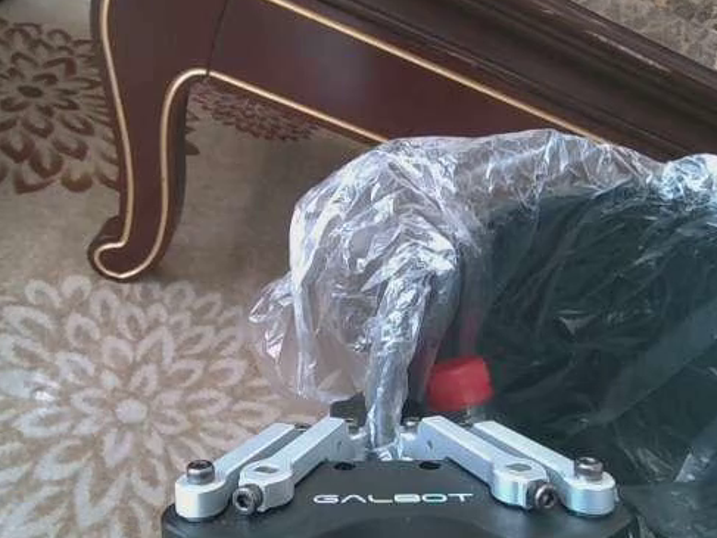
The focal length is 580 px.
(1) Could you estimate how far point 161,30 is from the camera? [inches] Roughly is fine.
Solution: 22
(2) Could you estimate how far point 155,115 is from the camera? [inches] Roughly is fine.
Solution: 24
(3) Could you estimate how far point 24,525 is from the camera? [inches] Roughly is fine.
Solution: 19
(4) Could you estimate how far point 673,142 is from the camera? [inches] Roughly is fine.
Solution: 24
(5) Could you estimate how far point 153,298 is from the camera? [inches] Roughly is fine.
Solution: 29
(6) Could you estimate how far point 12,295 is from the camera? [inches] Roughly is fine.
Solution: 26
